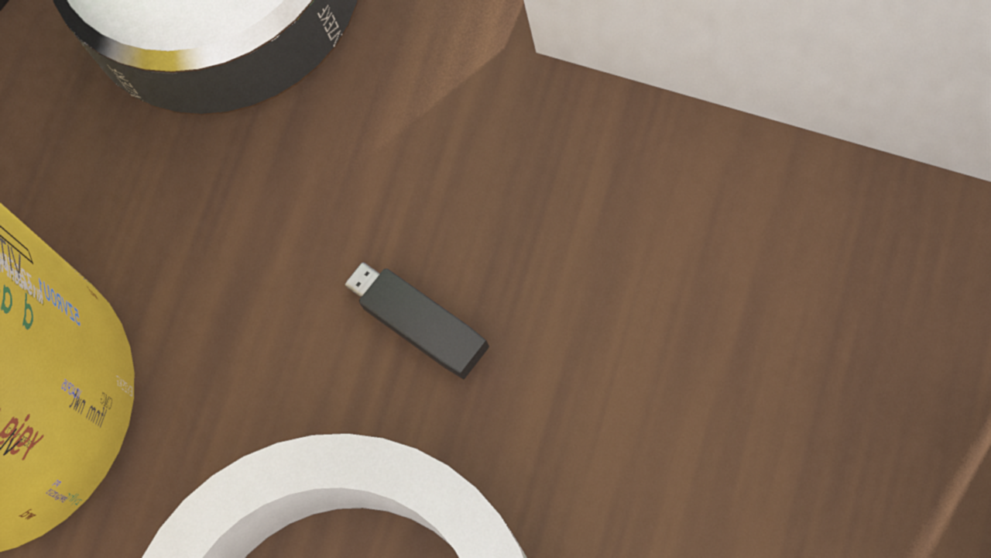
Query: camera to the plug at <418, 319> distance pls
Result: 16.3 inches
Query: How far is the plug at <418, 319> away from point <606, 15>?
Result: 3.7 inches
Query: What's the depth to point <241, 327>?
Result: 16.8 inches
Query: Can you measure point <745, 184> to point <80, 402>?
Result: 7.1 inches
